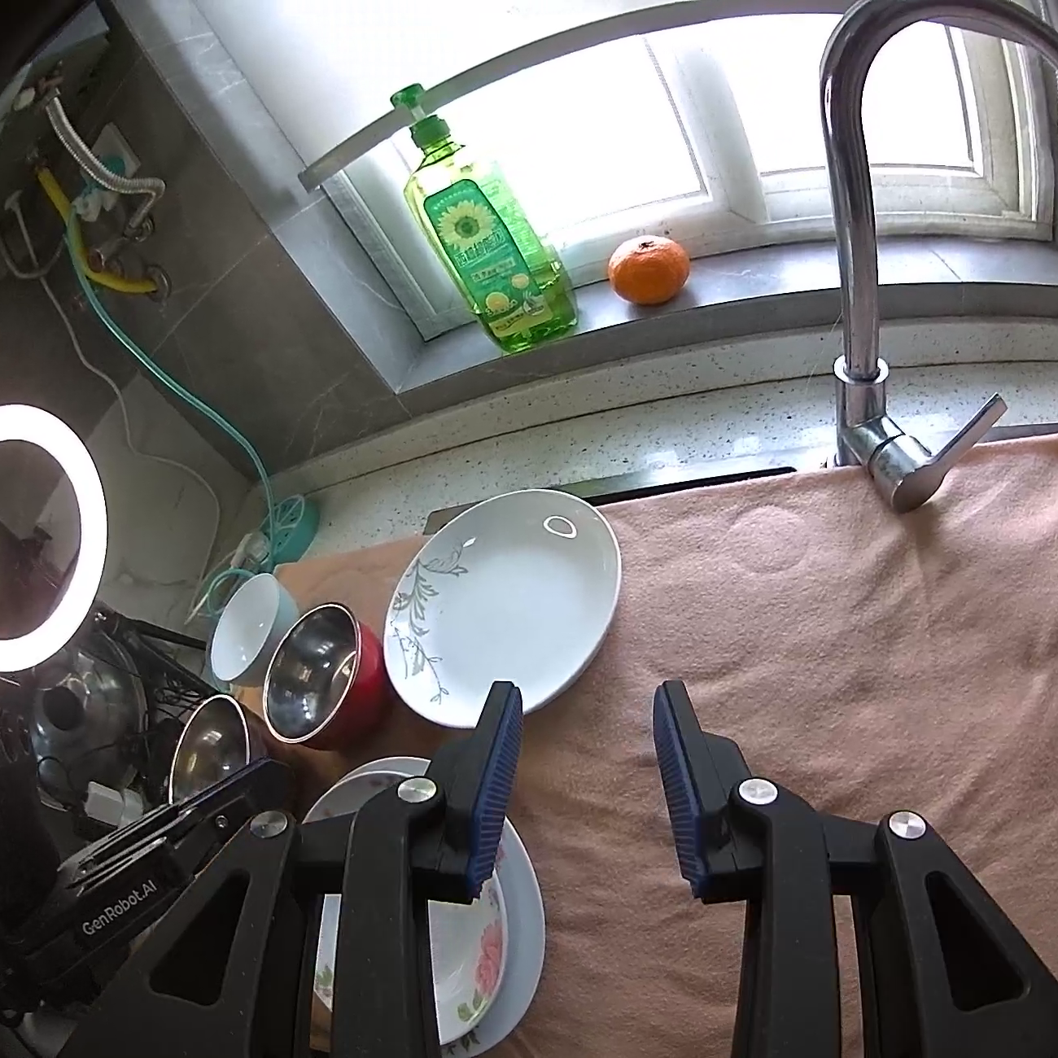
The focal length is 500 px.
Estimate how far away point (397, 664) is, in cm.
33.0
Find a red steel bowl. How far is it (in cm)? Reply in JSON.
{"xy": [323, 688], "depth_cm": 34.5}
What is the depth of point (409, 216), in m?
0.431
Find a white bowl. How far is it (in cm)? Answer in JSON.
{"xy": [260, 611], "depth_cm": 41.2}
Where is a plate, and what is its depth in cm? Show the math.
Position in the image: (513, 592)
Edge pixels: (398, 691), (609, 526)
Span in pixels = sqrt((609 - 398)^2 + (691 - 526)^2) = 268 px
True span: about 17.9 cm
Distance = focal length * true span / span in pixels = 500 * 17.9 / 268 = 33.4 cm
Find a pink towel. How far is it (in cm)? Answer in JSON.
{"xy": [1006, 659], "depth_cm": 20.2}
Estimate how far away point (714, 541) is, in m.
0.321
